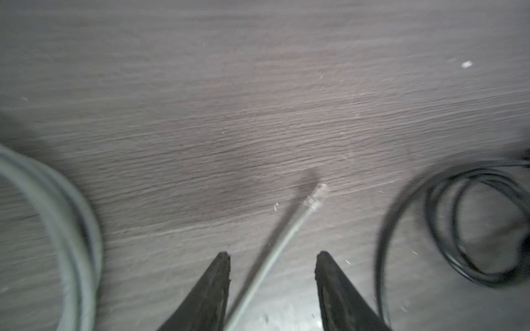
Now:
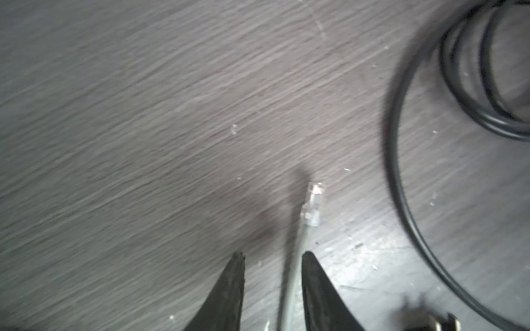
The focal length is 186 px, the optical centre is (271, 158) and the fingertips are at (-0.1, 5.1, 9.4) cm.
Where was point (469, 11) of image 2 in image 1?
[453, 176]
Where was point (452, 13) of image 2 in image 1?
[441, 172]
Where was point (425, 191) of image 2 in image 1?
[400, 296]
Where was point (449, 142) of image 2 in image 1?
[423, 263]
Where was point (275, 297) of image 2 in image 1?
out of view
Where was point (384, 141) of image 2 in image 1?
[378, 248]
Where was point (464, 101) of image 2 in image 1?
[436, 237]
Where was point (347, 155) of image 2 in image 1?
[349, 251]
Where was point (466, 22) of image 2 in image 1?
[449, 181]
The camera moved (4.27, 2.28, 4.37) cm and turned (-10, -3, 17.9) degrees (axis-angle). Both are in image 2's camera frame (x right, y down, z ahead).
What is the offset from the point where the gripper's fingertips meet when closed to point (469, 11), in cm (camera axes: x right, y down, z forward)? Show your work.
Same point in image 1: (453, 176)
Lens distortion: small, but non-square pixels can throw off triangulation
Depth by eye ≈ 12.1 cm
Right of the camera ≈ 13.0 cm
Down from the camera ≈ -9.0 cm
From the fingertips = (right, down, depth) - fingertips = (13.0, -9.0, 12.1) - (-0.1, 5.1, 9.4) = (13.1, -14.1, 2.7) cm
Would the fingertips close on that exact spot? no
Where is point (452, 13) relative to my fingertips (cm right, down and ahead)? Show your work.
Same point in image 1: (441, 172)
Lens distortion: small, but non-square pixels can throw off triangulation
Depth by eye ≈ 12.0 cm
Right of the camera ≈ 11.8 cm
Down from the camera ≈ -8.8 cm
From the fingertips = (right, down, depth) - fingertips = (11.8, -8.8, 12.0) - (-0.1, 5.1, 9.4) = (11.9, -13.9, 2.6) cm
Would the fingertips close on that exact spot? no
